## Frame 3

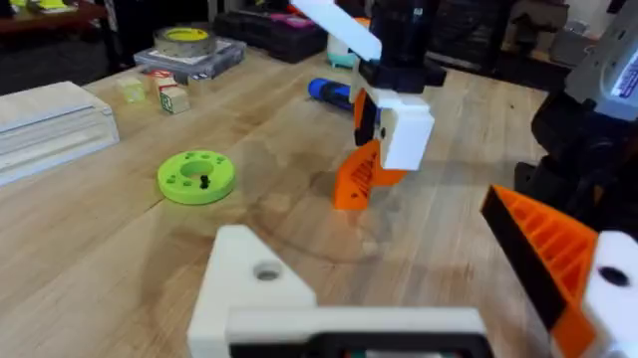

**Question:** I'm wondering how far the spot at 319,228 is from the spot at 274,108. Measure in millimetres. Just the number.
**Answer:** 293

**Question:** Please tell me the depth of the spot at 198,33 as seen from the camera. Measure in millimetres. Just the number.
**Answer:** 712

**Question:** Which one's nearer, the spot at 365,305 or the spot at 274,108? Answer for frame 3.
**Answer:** spot at 365,305

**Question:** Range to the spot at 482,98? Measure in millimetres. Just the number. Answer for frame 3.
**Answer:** 755

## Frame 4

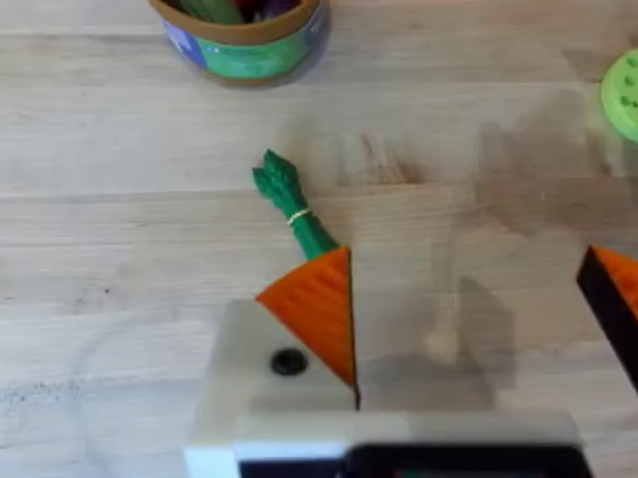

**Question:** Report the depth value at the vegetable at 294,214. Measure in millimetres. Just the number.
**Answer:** 365

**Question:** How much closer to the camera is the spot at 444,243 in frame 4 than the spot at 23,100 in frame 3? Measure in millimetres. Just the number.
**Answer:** 70

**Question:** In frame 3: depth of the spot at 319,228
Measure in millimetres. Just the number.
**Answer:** 401

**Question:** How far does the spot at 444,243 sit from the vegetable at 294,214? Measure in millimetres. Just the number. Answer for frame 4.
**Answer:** 124

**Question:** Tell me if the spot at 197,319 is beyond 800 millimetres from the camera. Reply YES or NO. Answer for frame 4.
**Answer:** NO

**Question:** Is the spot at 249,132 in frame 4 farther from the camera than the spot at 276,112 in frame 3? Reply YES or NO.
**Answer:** NO

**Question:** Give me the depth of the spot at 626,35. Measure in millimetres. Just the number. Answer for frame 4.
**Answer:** 428

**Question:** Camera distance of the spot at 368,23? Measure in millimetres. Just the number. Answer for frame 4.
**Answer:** 424

